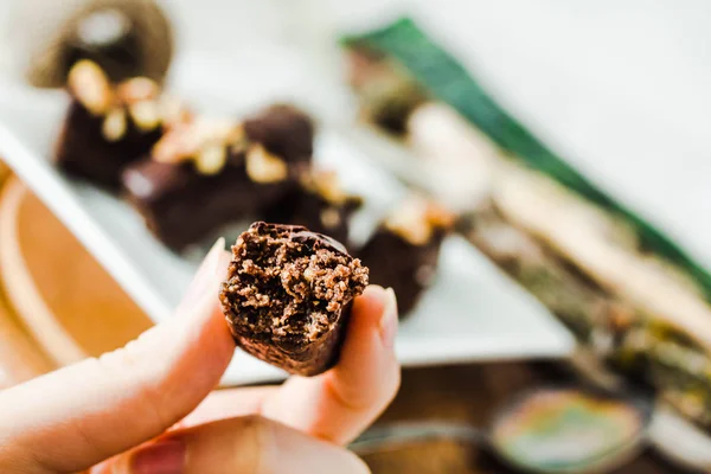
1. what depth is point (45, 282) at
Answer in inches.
8.4
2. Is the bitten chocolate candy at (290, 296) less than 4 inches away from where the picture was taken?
nope
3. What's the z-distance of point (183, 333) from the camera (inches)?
6.0
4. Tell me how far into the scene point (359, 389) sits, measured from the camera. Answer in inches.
6.7
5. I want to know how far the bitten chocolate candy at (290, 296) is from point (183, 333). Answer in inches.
0.8
